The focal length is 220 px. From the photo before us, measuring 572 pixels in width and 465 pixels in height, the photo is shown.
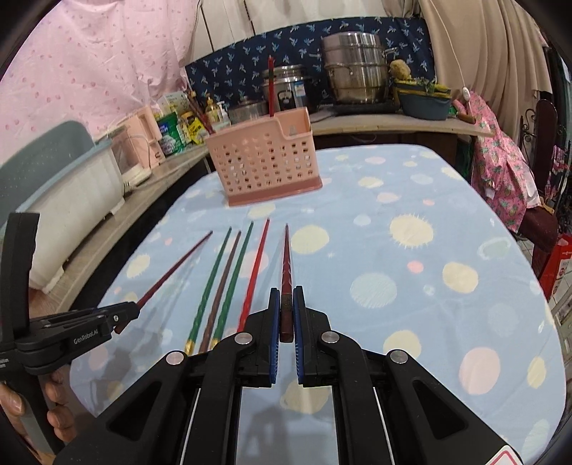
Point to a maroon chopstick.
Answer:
(286, 265)

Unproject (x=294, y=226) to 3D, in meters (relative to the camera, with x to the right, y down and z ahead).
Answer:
(0.010, -0.020, 0.325)

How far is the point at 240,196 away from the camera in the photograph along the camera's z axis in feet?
1.360

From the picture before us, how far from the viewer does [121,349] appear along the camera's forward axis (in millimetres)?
209

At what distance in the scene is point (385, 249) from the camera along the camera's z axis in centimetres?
24.9

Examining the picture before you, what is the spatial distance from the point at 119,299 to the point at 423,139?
101.8cm

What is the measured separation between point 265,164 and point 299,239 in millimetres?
157

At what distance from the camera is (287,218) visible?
1.130 ft

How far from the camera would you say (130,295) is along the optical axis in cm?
29.0

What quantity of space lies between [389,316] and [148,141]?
2.918ft

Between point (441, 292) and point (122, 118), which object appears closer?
point (441, 292)

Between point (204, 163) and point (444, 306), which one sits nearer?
point (444, 306)

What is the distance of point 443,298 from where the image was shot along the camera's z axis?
177mm

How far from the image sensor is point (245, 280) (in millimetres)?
265

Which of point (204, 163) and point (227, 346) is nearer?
point (227, 346)

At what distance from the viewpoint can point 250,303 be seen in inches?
9.28

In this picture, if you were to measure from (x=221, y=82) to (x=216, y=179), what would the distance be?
93.4cm

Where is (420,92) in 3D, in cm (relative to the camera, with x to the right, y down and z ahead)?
(47.0, -52.5, 54.7)
